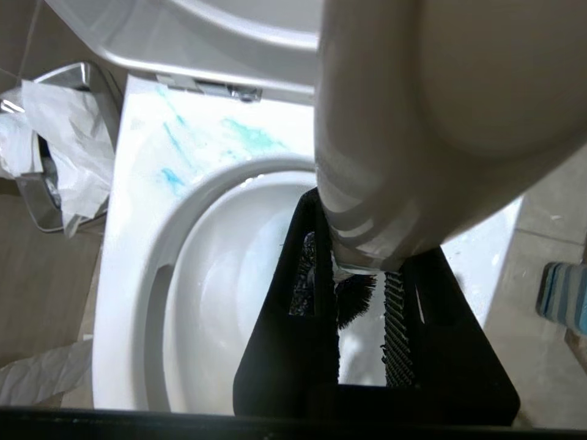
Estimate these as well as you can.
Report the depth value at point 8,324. approximately 74.7 cm
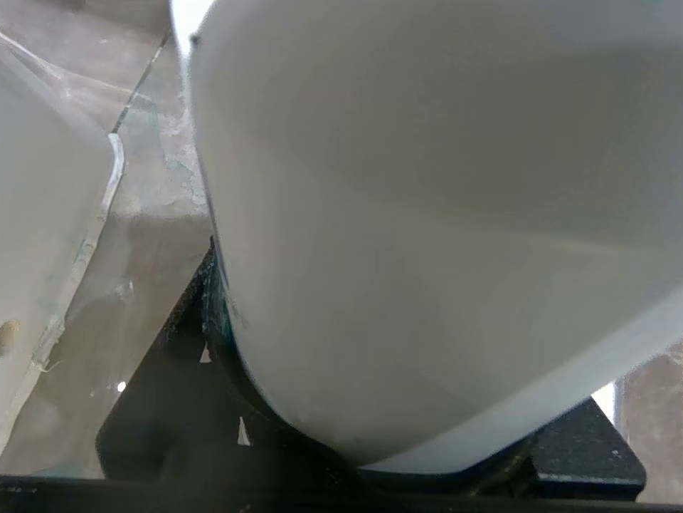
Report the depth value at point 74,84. approximately 23.4 cm
